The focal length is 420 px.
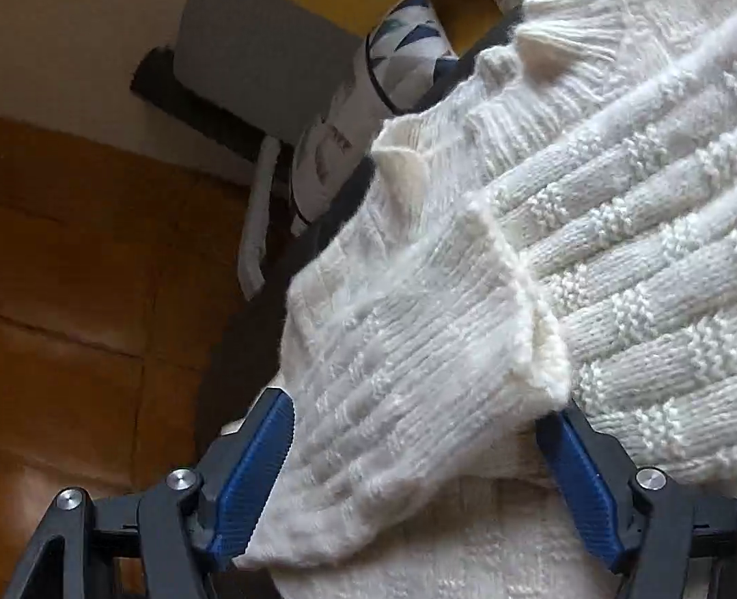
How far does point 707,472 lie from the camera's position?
2.38 inches

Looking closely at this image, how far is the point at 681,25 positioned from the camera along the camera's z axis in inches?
3.25

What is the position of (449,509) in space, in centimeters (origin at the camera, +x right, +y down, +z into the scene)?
(2.7, 7.5, 13.4)

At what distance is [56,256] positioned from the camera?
41.49 inches

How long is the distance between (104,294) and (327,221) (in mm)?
1065

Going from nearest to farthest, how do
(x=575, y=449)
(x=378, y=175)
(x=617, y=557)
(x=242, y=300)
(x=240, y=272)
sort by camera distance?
(x=617, y=557) < (x=575, y=449) < (x=378, y=175) < (x=240, y=272) < (x=242, y=300)

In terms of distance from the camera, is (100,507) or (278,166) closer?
(100,507)

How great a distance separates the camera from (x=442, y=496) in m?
0.138

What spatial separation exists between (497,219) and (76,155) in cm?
166.0

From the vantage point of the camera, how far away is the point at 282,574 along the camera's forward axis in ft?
0.787

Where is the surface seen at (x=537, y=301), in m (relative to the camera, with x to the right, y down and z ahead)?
(0.046, 0.001, 0.107)

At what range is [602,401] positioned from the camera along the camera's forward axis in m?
0.085

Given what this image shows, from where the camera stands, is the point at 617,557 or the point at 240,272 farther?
the point at 240,272

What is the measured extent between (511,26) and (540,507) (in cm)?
23.8

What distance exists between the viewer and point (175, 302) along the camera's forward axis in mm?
1238

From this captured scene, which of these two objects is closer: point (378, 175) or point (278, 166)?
point (378, 175)

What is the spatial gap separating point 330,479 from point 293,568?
9.5cm

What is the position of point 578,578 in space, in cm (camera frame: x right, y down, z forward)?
(5.5, 7.8, 8.5)

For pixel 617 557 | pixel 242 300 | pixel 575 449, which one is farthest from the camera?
pixel 242 300

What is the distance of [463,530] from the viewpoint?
126 millimetres

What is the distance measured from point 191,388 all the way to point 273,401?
3.880ft

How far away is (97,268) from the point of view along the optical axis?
3.687 feet

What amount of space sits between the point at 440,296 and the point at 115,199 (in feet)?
4.863
